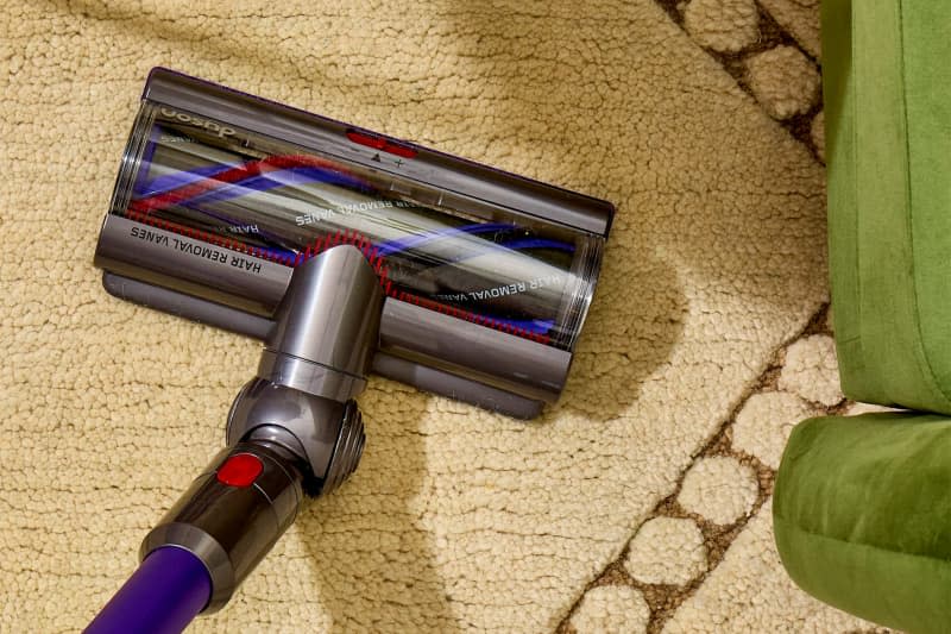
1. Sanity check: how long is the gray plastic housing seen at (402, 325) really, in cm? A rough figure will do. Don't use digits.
Twenty-five centimetres.
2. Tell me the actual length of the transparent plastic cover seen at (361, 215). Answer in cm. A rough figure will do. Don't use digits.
Twenty-four centimetres.
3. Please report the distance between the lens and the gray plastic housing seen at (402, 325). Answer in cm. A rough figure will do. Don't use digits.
Sixty-nine centimetres.
